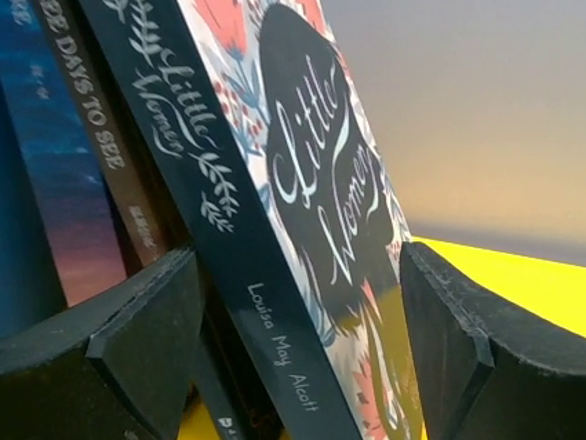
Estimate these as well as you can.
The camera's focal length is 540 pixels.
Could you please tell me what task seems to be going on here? Grasping a book
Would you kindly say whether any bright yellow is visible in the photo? Yes, there is bright yellow in view.
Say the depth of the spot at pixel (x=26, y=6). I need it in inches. Around 5.6 inches.
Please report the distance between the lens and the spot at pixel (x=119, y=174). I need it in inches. Around 5.5 inches.
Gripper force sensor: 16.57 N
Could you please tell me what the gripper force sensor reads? The gripper force sensor reads 16.57 N.
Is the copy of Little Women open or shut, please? Shut
